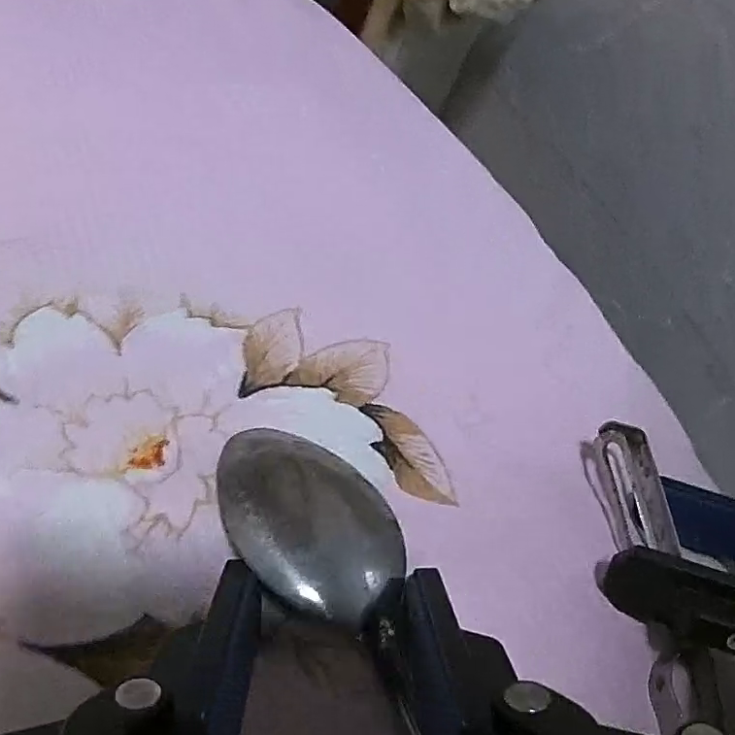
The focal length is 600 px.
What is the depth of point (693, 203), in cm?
53.1
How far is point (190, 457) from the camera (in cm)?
13.4
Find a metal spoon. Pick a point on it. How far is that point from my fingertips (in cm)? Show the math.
Where the fingertips would meet: pixel (330, 589), depth ≈ 13.1 cm
Metal spoon: pixel (312, 524), depth ≈ 12.6 cm
Ahead = object depth - fingertip depth = 12.6 - 13.1 = -0.5 cm
Right of the fingertips ≈ -0.4 cm
Down from the fingertips ≈ -1.5 cm
Total distance = √(ahead² + right² + down²) = √((-0.5)² + (-0.4)² + (-1.5)²) = 1.6 cm
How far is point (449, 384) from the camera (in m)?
0.174
